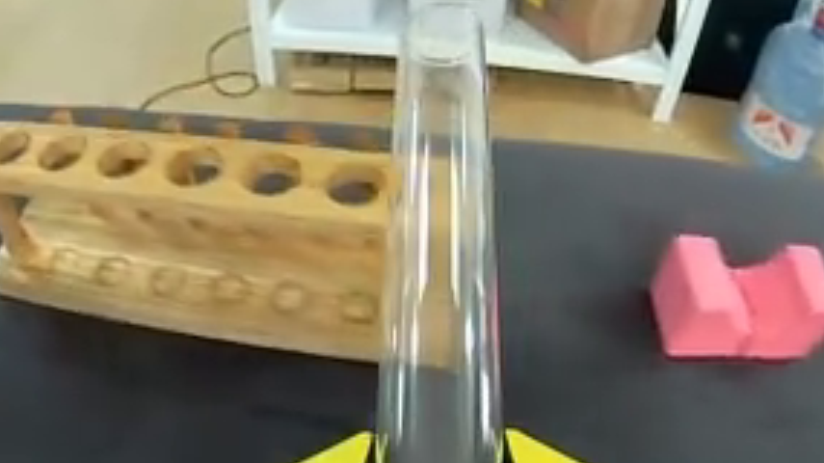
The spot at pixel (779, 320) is 25 mm above the table.
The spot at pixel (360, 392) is 0 mm above the table.
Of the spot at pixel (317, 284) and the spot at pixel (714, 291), the spot at pixel (317, 284) is lower.
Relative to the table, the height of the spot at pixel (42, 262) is 16 mm.
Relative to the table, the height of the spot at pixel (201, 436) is 0 mm.
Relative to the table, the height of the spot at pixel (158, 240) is 23 mm.
